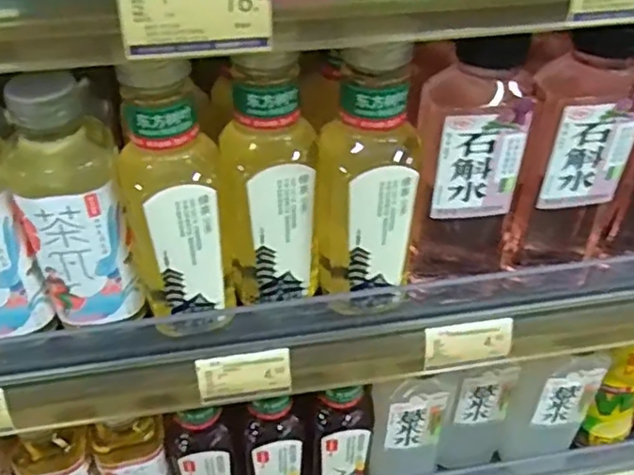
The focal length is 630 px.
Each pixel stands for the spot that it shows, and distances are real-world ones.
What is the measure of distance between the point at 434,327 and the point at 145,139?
24.6cm

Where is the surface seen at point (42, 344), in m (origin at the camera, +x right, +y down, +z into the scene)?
(-0.190, 0.075, 0.429)

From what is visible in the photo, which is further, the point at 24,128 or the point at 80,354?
the point at 80,354

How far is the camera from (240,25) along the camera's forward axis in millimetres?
282

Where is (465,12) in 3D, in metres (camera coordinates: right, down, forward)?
(0.072, -0.110, 0.313)

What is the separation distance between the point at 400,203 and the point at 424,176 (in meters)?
0.022

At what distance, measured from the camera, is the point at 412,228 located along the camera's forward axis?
1.388 feet

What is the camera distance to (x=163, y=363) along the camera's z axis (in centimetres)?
44.2

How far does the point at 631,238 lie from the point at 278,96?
11.78 inches

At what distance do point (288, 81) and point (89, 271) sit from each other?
17.5cm

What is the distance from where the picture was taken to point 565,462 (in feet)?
2.159

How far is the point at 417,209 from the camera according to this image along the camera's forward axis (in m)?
0.412

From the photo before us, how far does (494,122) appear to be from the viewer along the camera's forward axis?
377mm

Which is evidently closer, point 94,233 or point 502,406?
point 94,233

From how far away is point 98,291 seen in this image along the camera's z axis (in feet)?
1.359

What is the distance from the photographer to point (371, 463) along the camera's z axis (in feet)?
2.065

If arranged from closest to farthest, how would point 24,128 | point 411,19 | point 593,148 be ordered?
point 411,19
point 24,128
point 593,148

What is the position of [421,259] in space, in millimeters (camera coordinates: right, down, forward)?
(78, 17, 482)

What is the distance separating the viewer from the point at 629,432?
665 millimetres

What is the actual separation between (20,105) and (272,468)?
0.392 m

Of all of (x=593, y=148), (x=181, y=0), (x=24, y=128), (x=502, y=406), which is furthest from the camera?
(x=502, y=406)

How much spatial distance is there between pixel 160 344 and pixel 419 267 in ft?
0.652

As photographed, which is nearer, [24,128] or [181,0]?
[181,0]
